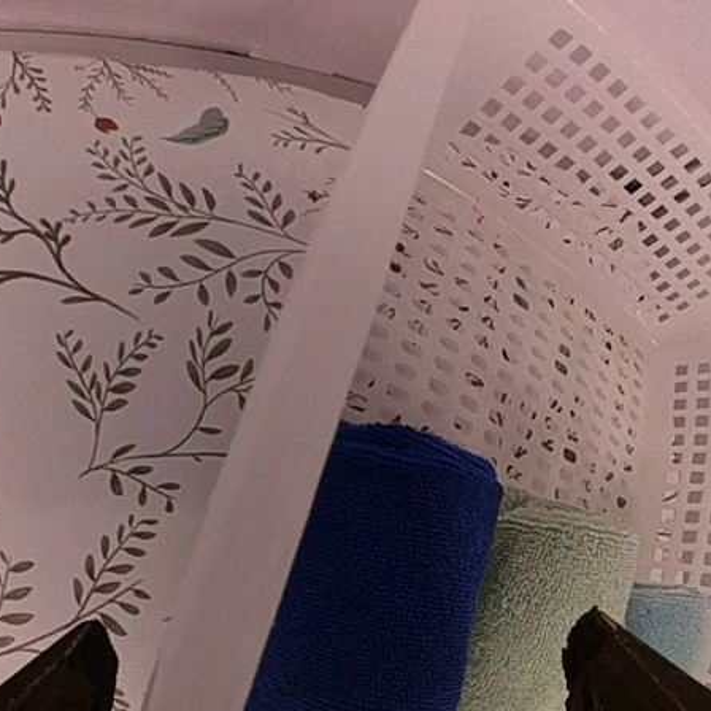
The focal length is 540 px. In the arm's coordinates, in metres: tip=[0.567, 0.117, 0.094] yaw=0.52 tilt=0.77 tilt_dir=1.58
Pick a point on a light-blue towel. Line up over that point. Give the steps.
Light-blue towel: at (668, 614)
Going straight down, the gripper lands at: (234, 588)
Offset right in the picture ≈ 0.160 m
Offset up in the picture ≈ -0.029 m
Picture right, in the arm's axes = (cos(yaw), sin(yaw)) = (cos(0.52), sin(0.52)) = (0.868, 0.497)
Picture up, in the arm's axes = (-sin(yaw), cos(yaw)) = (-0.497, 0.868)
Move = offset right * picture right + offset up * picture up = 0.160 * (0.868, 0.497) + (-0.029) * (-0.497, 0.868) = (0.153, 0.054) m
Target = tip + move = (0.567, 0.117) + (0.153, 0.054) = (0.720, 0.171) m
Distance to move = sqrt(0.153^2 + 0.054^2) = 0.162 m
Lined up to begin with (within 0.02 m)? 0.162 >= 0.02, so no
